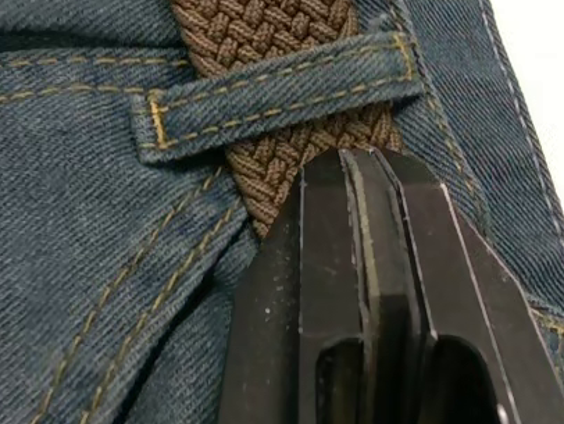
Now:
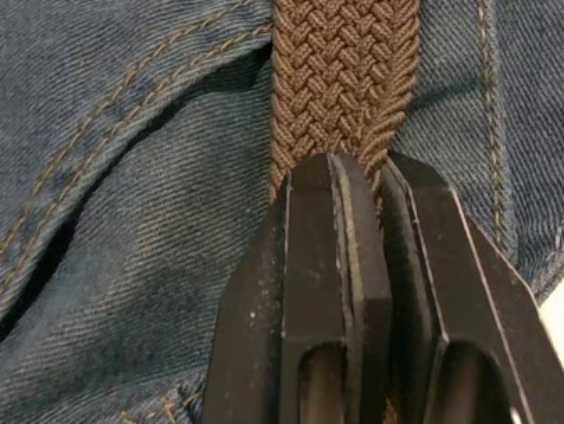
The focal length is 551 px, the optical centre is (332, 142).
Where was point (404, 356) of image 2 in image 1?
on the gripper
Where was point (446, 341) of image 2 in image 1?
on the gripper
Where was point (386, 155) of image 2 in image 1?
moved
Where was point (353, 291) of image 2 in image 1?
on the gripper
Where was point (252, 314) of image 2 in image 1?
on the gripper
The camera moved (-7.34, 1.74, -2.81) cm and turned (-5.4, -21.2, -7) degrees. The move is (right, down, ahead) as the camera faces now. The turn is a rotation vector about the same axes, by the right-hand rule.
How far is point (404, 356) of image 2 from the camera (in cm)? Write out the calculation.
Same point in image 1: it moves with the camera, so can't triangulate
Depth by eye ≈ 6.6 cm
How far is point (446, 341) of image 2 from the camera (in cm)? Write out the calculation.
Same point in image 1: it moves with the camera, so can't triangulate
Depth by eye ≈ 5.7 cm
